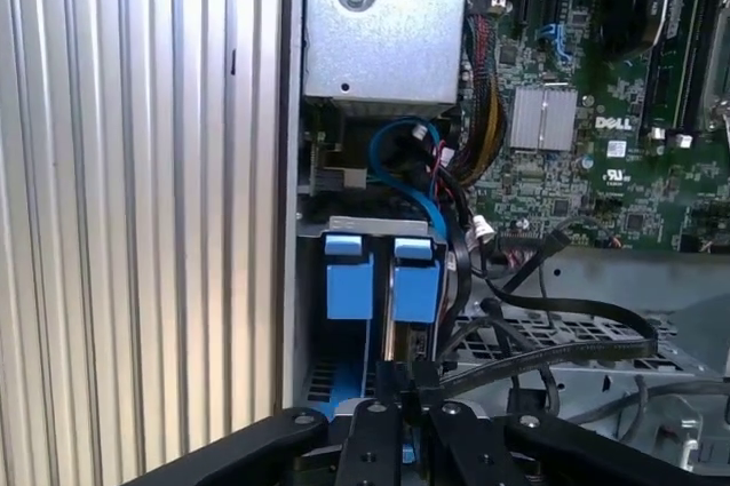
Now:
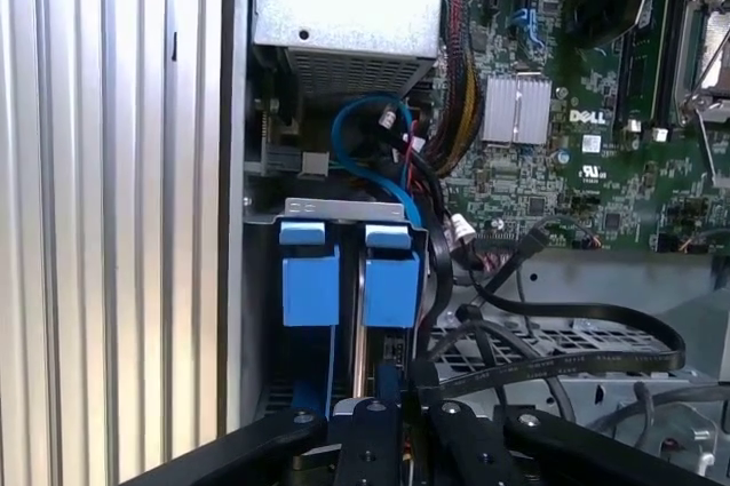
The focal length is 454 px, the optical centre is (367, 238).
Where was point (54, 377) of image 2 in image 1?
[135, 348]
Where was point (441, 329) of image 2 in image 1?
[467, 317]
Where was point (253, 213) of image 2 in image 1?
[303, 224]
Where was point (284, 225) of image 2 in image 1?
[328, 239]
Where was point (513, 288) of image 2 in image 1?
[535, 284]
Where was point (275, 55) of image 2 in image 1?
[321, 99]
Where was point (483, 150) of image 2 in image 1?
[511, 156]
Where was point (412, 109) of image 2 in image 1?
[444, 120]
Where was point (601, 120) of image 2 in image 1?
[627, 126]
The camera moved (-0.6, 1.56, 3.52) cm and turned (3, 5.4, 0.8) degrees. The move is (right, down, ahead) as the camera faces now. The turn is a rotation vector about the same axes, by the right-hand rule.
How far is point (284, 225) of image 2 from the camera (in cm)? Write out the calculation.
Match in image 1: (328, 239)
Lens distortion: small
Corrected for the turn = (328, 239) rotated by (-3, -5.4, -0.8) degrees = (284, 264)
Disparity in y = 264 - 225 = 39 px
Pixels from centre = 264 - 238 = 26 px
Depth = (focal length * move down - pixels from centre * move ahead) / disparity = (454 * 1.56 - 26 * 3.52) / 39 = (708.24 - 91.52) / 39 = 616.72 / 39 = 15.8 cm
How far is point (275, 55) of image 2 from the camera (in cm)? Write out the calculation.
Match in image 1: (321, 99)
Lens distortion: small
Corrected for the turn = (321, 99) rotated by (-3, -5.4, -0.8) degrees = (276, 124)
Disparity in y = 124 - 55 = 69 px
Pixels from centre = 124 - 238 = -114 px
Depth = (focal length * move down - pixels from centre * move ahead) / disparity = (454 * 1.56 - (-114) * 3.52) / 69 = (708.24 - (-401.28)) / 69 = 1109.52 / 69 = 16.1 cm
